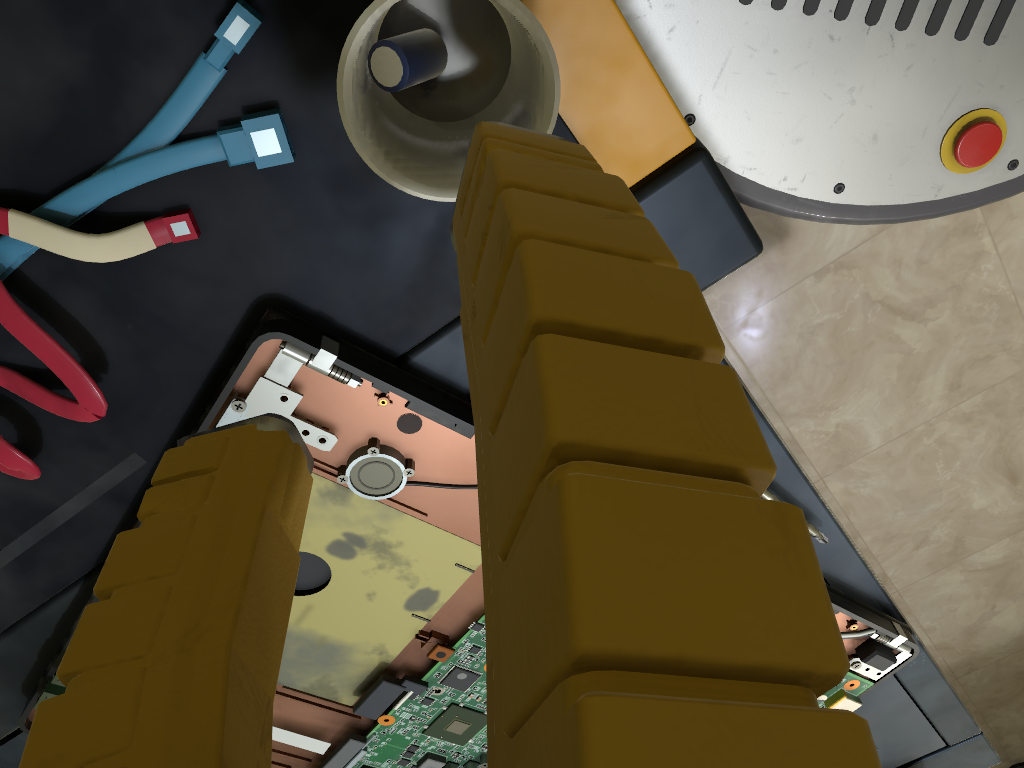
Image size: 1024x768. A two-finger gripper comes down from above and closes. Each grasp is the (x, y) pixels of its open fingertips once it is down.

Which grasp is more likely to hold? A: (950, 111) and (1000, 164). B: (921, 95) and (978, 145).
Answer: A

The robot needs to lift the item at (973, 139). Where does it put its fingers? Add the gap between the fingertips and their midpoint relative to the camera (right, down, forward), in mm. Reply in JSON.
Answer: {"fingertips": [[944, 176], [1001, 105]], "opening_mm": 57, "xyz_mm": [331, -174, 592]}

